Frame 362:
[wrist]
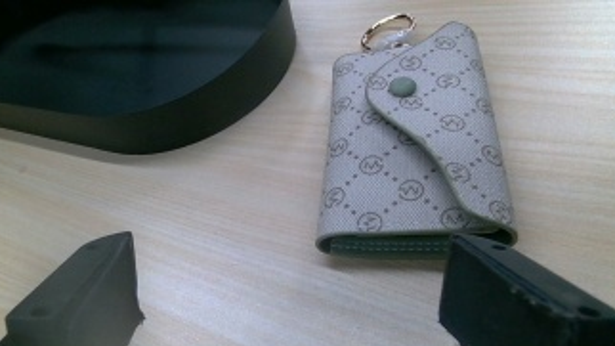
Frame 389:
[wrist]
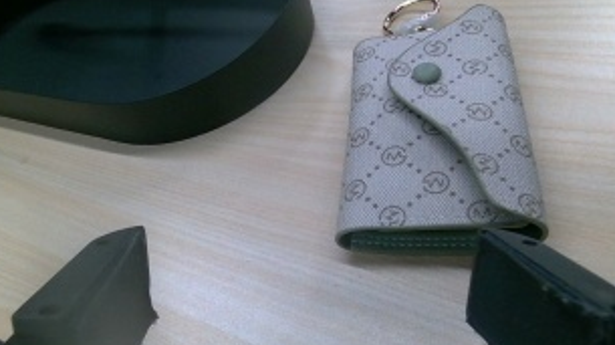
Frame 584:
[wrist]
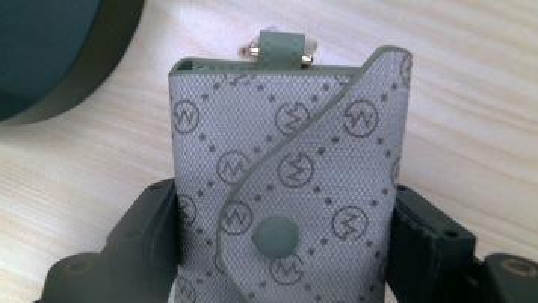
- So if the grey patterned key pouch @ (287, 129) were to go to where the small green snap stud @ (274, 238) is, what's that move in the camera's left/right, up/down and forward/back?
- 0 inches left, 1 inch down and 0 inches forward
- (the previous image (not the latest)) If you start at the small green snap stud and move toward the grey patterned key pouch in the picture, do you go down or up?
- down
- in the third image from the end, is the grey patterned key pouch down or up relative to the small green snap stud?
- down
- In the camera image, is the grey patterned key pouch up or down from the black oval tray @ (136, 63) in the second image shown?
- down
